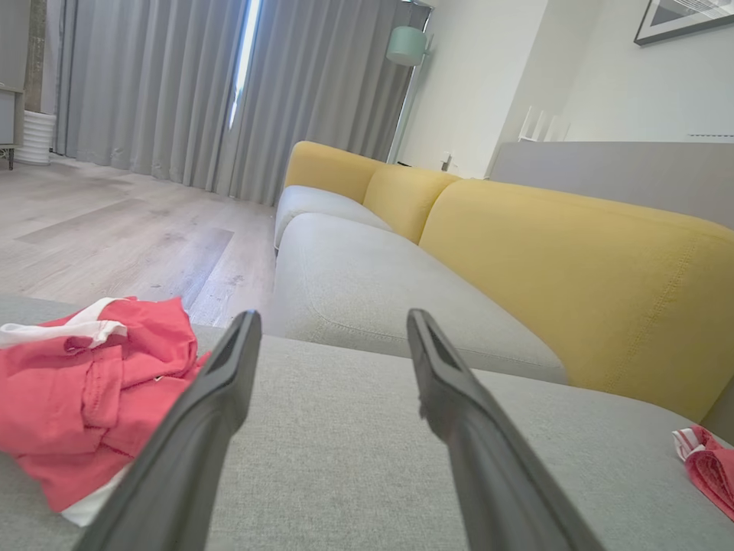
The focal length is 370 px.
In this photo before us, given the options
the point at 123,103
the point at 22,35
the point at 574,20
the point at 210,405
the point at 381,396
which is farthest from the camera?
the point at 123,103

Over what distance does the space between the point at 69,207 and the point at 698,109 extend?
8.822 ft

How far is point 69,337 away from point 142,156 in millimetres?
3678

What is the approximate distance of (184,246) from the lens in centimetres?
173.8

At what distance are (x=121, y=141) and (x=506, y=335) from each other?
3635 mm

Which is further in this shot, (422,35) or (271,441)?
(422,35)

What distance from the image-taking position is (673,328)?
708 millimetres

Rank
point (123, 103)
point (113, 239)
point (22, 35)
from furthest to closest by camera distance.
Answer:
point (123, 103) → point (22, 35) → point (113, 239)

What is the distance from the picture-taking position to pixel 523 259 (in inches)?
41.43

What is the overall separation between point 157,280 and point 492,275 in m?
1.151

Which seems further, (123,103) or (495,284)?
(123,103)

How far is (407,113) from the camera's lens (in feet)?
11.131

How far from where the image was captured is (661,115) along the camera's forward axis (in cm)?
142.4

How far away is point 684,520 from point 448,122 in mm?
2507

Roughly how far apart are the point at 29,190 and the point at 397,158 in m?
2.674

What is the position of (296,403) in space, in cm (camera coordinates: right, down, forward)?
(-5.9, 10.8, 30.5)

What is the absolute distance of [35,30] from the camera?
89.05 inches

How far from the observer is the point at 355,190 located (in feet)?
9.259

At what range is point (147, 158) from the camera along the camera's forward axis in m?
3.214

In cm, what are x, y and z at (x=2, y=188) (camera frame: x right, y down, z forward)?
(-190.2, -46.2, 174.1)

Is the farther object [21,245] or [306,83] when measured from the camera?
[306,83]

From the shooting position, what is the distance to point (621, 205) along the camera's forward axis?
2.934 feet

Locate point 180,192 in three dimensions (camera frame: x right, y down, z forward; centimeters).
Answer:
(-151.7, -67.7, 292.1)
